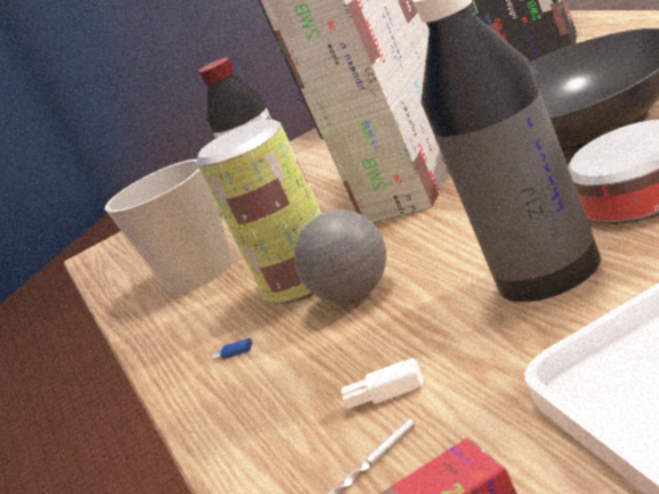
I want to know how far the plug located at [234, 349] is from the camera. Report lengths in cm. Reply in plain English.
It's roughly 71.9cm from the lens.
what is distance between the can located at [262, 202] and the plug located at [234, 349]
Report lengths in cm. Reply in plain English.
~10.3cm
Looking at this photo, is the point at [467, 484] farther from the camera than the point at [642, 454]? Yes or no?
No.
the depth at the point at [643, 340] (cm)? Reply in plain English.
Close to 52.3cm.
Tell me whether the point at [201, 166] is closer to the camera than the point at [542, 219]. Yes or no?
No.
